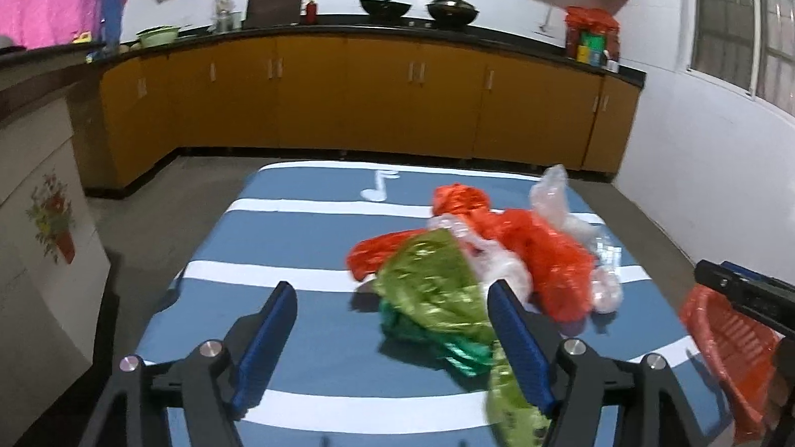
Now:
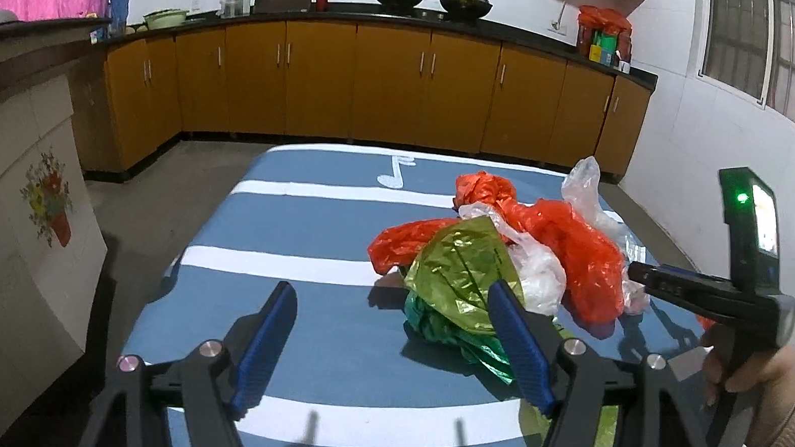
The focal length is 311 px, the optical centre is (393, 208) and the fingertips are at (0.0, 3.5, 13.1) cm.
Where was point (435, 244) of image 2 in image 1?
[401, 254]
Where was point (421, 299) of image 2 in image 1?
[390, 302]
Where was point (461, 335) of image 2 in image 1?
[428, 334]
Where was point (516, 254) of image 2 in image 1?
[482, 259]
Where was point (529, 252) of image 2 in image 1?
[493, 257]
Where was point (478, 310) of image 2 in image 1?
[442, 311]
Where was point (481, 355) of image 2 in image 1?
[446, 351]
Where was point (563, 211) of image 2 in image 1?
[529, 218]
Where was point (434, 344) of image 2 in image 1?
[405, 342]
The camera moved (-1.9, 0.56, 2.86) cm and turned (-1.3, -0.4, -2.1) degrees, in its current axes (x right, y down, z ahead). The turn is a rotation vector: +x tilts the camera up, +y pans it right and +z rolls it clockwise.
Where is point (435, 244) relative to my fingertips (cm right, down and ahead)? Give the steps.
In image 1: (401, 254)
Lens distortion: small
Without the rotation = (401, 254) rotated by (1.3, 0.4, 2.1) degrees = (402, 247)
Shift in x = 402 - 435 = -33 px
Pixels from centre = 402 - 393 = 9 px
Depth = (focal length * move right - pixels from centre * move ahead) / shift = (311 * (-1.9) - 9 * 2.86) / (-33) = (-590.9 - 25.74) / (-33) = -616.64 / (-33) = 18.7 cm
Right of the camera = (x - centre x) * depth / focal length = (435 - 393) * 18.7 / 311 = 2.5 cm
Down from the camera = (y - centre y) * depth / focal length = (244 - 208) * 18.7 / 311 = 2.2 cm
From the fingertips = (right, down, depth) - fingertips = (2.5, 2.2, 18.7) - (0.0, 3.5, 13.1) = (2.5, -1.3, 5.6) cm
Between the fingers? no
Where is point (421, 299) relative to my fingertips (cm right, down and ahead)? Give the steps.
In image 1: (390, 302)
Lens distortion: small
Without the rotation = (390, 302) rotated by (1.3, 0.4, 2.1) degrees = (389, 294)
Shift in x = 389 - 421 = -32 px
Pixels from centre = 389 - 393 = -4 px
Depth = (focal length * move right - pixels from centre * move ahead) / shift = (311 * (-1.9) - (-4) * 2.86) / (-32) = (-590.9 - (-11.44)) / (-32) = -579.46 / (-32) = 18.1 cm
Right of the camera: about 1.7 cm
Down from the camera: about 5.5 cm
From the fingertips = (right, down, depth) - fingertips = (1.7, 5.5, 18.1) - (0.0, 3.5, 13.1) = (1.7, 2.0, 5.0) cm
Between the fingers? no
